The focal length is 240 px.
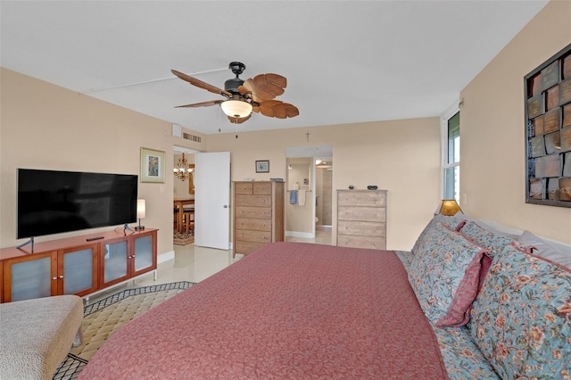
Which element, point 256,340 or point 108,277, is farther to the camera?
point 108,277

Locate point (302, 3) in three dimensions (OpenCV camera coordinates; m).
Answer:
(0.11, -1.15, 1.46)

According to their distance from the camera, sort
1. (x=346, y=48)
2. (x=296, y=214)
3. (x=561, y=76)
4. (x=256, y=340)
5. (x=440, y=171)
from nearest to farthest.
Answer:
(x=256, y=340) → (x=561, y=76) → (x=346, y=48) → (x=440, y=171) → (x=296, y=214)

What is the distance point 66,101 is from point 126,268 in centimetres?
206

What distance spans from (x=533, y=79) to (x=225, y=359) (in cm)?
231

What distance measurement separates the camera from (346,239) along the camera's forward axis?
3990 millimetres

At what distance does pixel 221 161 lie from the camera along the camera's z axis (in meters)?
4.91

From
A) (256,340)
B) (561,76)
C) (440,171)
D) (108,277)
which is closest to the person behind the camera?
(256,340)

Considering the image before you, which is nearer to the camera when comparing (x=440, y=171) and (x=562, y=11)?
(x=562, y=11)

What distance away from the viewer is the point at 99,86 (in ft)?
8.73

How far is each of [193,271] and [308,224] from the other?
10.5 feet

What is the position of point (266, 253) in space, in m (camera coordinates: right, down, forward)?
(-0.16, 0.55, 2.03)

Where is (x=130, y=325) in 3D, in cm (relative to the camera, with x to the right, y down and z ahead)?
(-66, 58, 101)

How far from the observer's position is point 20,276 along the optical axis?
2074 mm

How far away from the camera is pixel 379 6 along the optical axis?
1.49 metres

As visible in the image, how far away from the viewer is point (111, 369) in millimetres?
794

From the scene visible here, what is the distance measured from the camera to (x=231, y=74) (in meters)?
2.37

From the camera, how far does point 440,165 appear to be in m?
3.76

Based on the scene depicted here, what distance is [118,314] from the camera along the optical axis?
2346mm

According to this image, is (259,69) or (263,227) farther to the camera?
(263,227)

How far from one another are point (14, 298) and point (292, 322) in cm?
259

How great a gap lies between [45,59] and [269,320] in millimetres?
2904

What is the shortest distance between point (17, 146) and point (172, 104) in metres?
1.62
